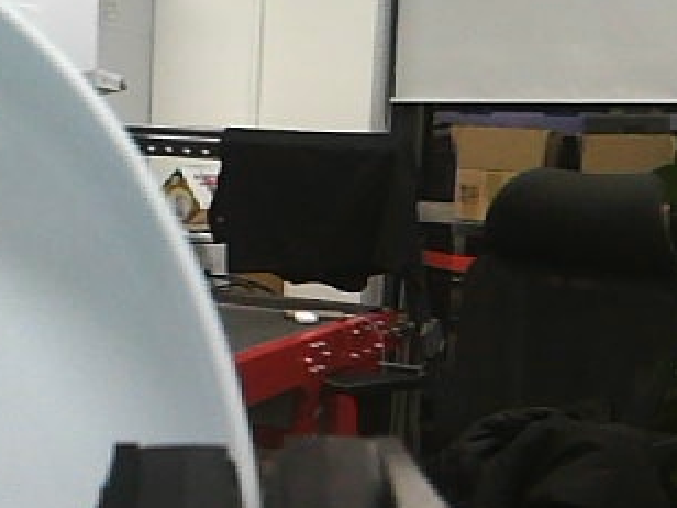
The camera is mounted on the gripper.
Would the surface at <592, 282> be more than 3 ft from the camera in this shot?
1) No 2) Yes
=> 2)
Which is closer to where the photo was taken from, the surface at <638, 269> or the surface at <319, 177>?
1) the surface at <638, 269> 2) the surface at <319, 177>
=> 1)
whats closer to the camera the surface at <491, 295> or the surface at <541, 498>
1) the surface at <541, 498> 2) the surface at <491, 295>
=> 1)
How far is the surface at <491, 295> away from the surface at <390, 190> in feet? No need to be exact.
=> 1 ft.
